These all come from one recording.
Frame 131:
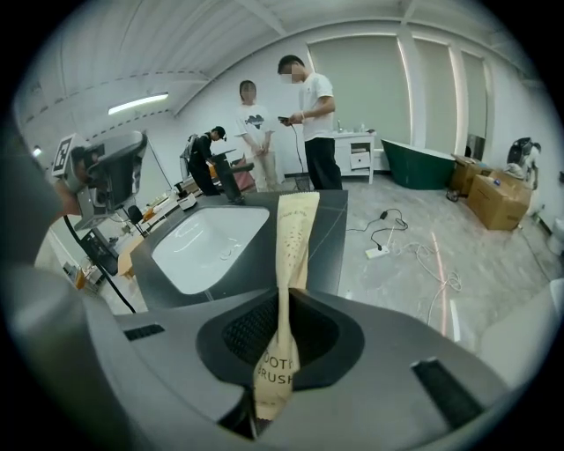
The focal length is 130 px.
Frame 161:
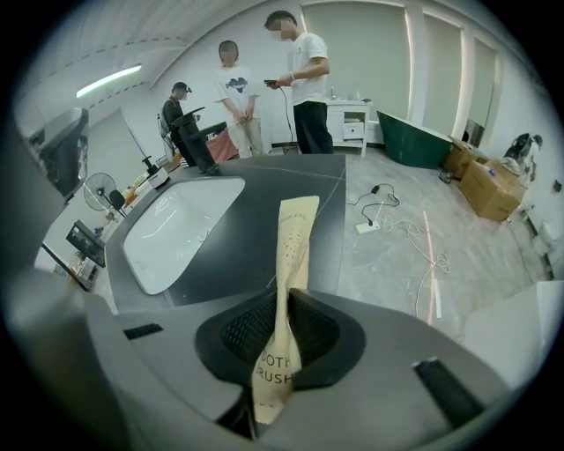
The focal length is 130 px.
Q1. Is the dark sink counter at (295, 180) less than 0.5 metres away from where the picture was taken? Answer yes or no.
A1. Yes

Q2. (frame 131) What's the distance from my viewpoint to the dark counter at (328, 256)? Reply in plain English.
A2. 0.2 metres.

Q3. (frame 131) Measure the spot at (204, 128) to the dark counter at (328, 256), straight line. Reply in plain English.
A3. That's roughly 4.7 metres.

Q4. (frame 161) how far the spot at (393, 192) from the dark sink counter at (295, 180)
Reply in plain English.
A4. Just about 1.6 metres.

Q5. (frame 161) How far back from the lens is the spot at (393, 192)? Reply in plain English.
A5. 1.2 metres.

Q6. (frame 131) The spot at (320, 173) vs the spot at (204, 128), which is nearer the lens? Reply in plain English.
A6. Going with the spot at (320, 173).

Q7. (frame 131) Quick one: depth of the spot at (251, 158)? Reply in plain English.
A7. 1.6 metres or so.

